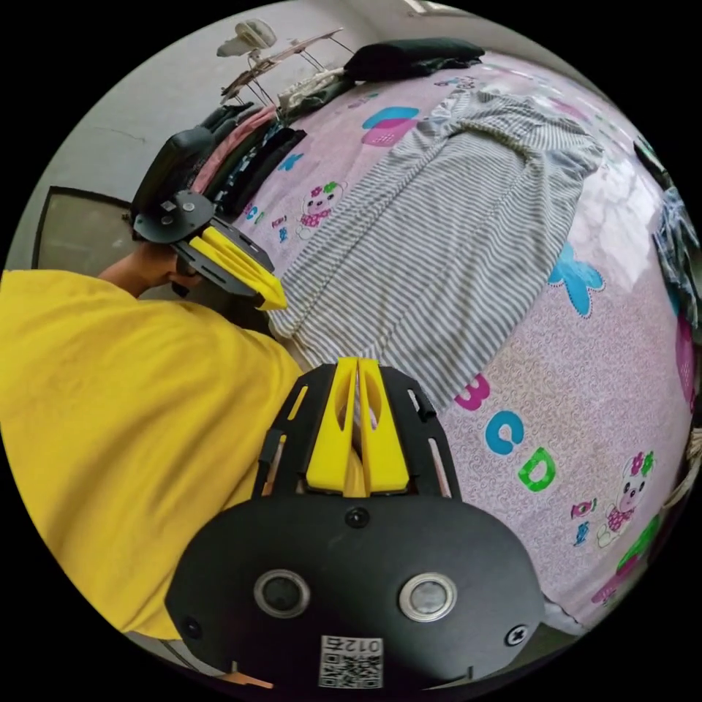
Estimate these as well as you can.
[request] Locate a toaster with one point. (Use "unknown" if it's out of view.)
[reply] unknown
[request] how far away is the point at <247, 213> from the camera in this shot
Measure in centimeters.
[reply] 47.1 centimeters.
